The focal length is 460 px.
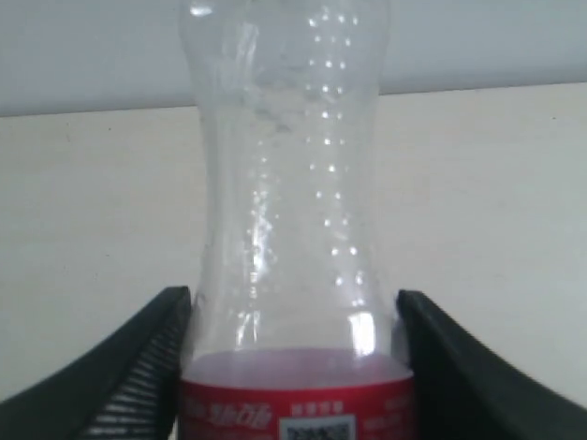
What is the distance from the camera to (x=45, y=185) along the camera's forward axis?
0.341 metres

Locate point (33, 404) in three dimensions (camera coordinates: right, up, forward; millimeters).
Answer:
(-37, -26, 67)

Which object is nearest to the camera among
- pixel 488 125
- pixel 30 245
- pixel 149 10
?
pixel 149 10

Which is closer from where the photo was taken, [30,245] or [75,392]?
[75,392]

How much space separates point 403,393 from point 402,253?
0.831 feet

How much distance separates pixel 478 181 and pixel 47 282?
32.2 centimetres

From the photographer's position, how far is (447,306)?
12.95 inches

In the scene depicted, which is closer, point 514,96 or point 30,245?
point 30,245

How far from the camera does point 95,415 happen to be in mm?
66

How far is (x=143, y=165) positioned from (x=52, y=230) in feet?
0.256

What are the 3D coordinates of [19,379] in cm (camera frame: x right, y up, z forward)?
(-17.9, -10.4, 30.8)

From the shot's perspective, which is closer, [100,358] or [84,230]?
[100,358]

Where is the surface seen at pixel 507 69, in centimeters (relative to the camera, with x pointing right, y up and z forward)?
(17.6, 12.4, 37.8)

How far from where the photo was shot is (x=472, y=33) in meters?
0.322

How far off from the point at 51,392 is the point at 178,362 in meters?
0.038

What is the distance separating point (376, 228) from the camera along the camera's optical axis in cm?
34.1

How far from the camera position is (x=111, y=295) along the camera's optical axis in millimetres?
323

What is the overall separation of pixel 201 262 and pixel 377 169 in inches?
5.86

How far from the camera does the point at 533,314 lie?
330mm

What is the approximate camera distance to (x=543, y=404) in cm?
7.1

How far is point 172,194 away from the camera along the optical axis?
1.124 feet

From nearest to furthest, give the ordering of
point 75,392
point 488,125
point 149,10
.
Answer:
point 75,392 < point 149,10 < point 488,125

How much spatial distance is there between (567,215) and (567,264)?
0.037 m
